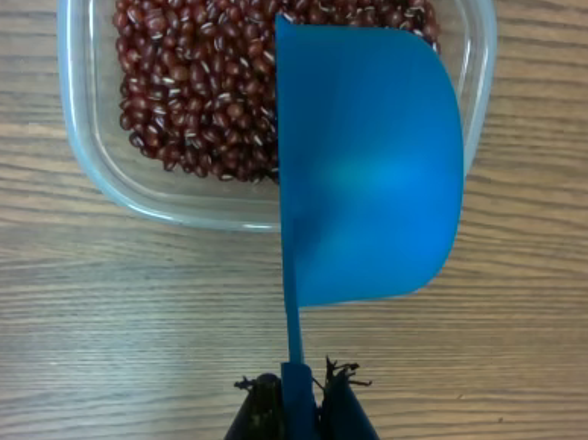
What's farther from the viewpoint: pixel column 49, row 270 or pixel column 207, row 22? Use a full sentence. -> As for pixel column 49, row 270 and pixel column 207, row 22, the farther away is pixel column 49, row 270.
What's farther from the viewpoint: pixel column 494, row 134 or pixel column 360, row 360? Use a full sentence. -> As for pixel column 494, row 134 and pixel column 360, row 360, the farther away is pixel column 360, row 360.
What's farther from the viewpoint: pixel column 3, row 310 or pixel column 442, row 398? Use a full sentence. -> As for pixel column 3, row 310 and pixel column 442, row 398, the farther away is pixel column 442, row 398.
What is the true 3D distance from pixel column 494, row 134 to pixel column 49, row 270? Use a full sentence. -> The distance of pixel column 494, row 134 from pixel column 49, row 270 is about 0.259 metres.
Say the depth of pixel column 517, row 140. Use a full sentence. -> The z-distance from the camera to pixel column 517, row 140 is 0.277 metres.
